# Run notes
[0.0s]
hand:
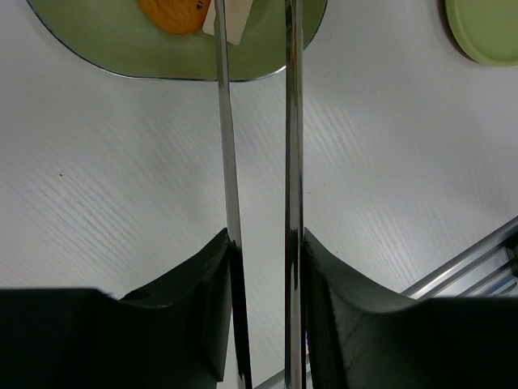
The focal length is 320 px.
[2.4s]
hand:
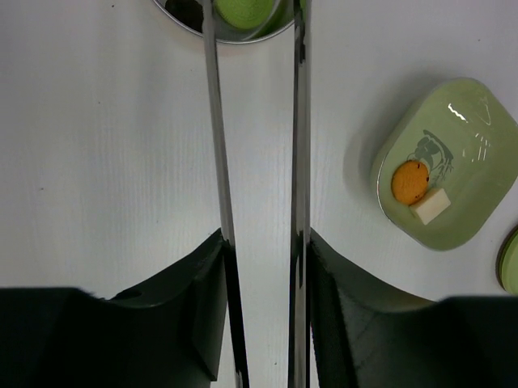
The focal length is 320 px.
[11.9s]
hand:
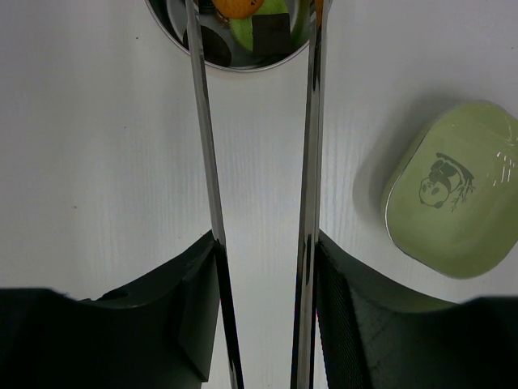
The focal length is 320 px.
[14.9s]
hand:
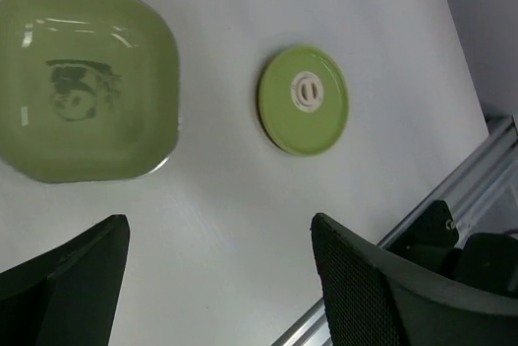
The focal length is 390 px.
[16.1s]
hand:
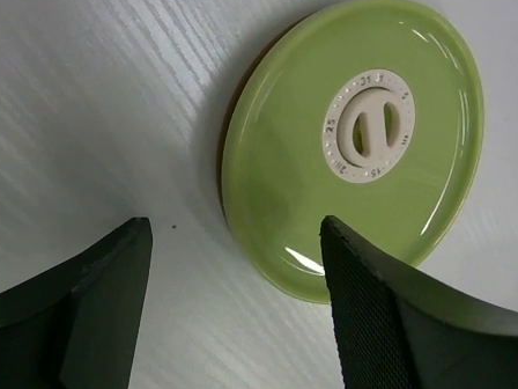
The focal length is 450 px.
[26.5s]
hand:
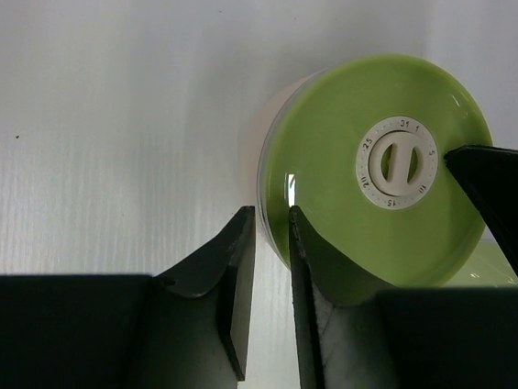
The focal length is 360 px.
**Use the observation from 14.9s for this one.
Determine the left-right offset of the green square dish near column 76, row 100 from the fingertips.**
11.4 centimetres left, roughly.

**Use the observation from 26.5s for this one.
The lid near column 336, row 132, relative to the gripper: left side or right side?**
Hmm, right.

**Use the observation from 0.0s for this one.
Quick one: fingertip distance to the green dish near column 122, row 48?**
It measures 12.3 centimetres.

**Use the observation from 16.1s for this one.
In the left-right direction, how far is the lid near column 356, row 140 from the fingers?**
For the lid near column 356, row 140: 4.7 centimetres right.

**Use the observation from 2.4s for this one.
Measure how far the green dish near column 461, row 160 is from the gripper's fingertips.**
That's about 27.4 centimetres.

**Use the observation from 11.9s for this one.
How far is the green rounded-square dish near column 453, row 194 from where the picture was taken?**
Estimated at 30.8 centimetres.

